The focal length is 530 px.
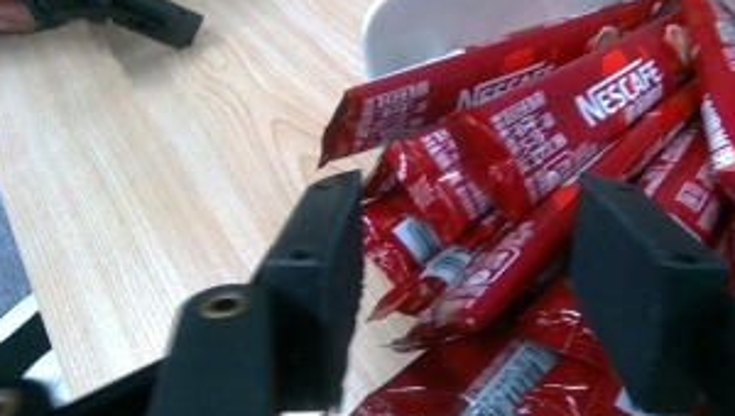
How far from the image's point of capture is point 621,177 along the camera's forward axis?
0.406ft

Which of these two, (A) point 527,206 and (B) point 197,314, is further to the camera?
(A) point 527,206

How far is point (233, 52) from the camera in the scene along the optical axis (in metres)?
0.296

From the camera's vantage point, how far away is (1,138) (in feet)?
0.981

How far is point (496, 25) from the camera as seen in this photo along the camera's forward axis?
146 millimetres

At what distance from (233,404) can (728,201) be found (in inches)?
4.76

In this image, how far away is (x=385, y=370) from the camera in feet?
0.617

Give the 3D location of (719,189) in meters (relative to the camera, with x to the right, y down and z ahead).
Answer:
(0.084, -0.004, 0.120)

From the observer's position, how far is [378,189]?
14.1cm

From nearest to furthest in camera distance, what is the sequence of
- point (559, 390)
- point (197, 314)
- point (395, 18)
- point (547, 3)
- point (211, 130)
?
point (197, 314), point (559, 390), point (395, 18), point (547, 3), point (211, 130)

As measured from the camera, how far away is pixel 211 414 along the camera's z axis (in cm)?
5.4

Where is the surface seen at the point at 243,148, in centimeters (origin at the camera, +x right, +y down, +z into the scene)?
(-5.8, -2.9, 25.8)

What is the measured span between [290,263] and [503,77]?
0.094 meters

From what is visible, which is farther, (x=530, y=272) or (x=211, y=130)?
(x=211, y=130)

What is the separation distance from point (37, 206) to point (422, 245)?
0.713 feet

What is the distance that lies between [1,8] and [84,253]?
0.559ft

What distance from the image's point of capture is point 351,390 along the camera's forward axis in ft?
0.618
